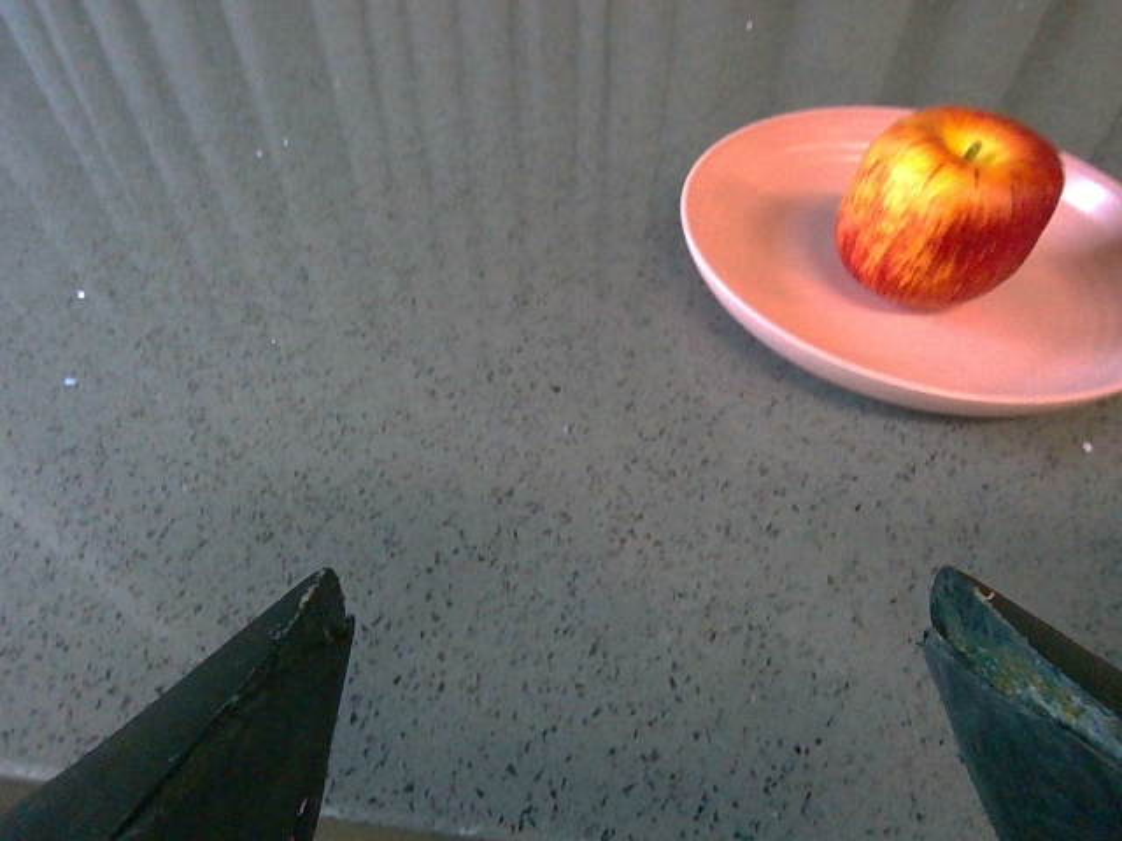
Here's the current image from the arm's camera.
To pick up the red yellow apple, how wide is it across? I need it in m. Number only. 0.068
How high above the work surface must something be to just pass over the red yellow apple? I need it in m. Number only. 0.067
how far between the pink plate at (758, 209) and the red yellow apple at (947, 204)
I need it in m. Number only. 0.099
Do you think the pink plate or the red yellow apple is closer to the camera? red yellow apple
